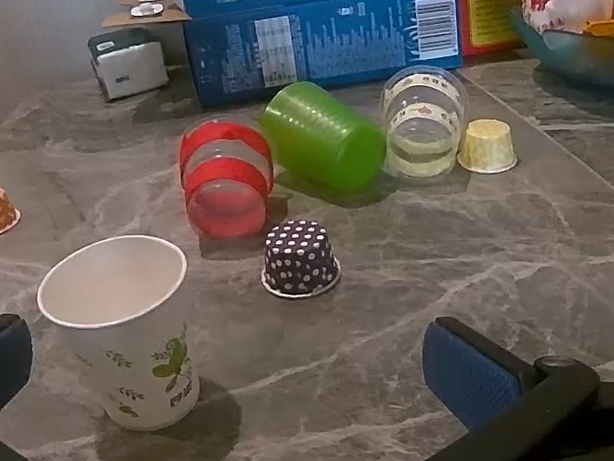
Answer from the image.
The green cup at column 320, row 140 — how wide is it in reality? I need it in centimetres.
Approximately 6.4 centimeters.
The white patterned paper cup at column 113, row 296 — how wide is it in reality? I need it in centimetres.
Approximately 5.7 centimeters.
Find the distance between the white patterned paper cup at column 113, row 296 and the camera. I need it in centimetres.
It's about 30.5 centimeters away.
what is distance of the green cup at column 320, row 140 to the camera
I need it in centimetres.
44.8 centimeters.
